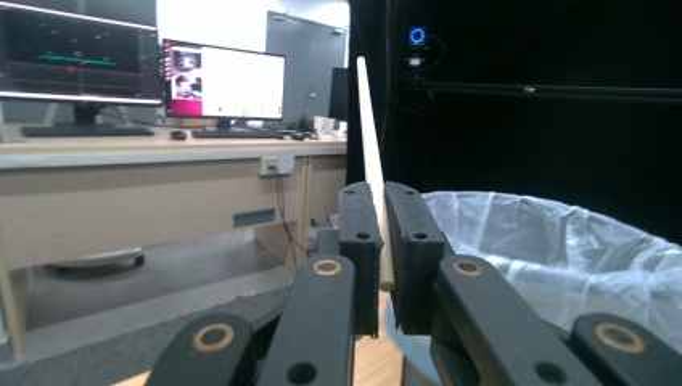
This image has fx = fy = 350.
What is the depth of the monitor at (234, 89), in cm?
173.8
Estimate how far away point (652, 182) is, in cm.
93.0
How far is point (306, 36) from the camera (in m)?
4.555
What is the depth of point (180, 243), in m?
2.151
